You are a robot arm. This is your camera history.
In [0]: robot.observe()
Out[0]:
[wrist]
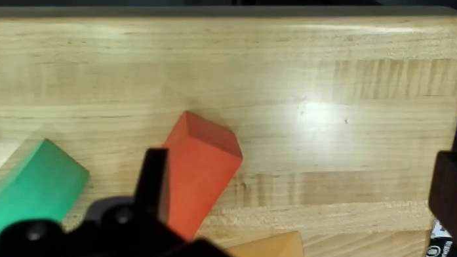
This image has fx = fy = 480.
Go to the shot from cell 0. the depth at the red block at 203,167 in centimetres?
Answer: 27.1 cm
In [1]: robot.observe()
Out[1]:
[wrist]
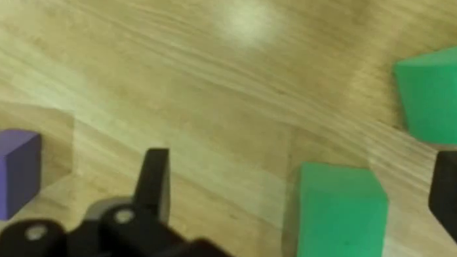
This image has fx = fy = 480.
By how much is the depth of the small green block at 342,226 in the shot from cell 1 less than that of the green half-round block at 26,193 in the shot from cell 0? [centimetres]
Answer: 4.7 cm
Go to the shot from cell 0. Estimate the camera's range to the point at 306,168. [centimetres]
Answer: 32.7 cm
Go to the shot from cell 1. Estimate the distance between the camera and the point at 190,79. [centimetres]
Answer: 24.9 cm
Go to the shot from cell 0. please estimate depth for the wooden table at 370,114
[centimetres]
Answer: 31.5 cm
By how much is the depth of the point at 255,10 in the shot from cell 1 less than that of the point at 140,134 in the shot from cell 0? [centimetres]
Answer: 6.6 cm
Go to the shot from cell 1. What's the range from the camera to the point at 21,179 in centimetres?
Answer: 25.1 cm
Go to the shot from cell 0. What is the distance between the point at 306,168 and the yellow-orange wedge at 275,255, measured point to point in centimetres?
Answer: 7.1 cm
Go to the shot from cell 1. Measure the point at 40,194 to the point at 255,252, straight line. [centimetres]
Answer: 12.8 cm
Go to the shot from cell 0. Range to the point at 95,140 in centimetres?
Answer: 29.9 cm
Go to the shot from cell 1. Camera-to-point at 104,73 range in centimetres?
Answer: 25.2 cm
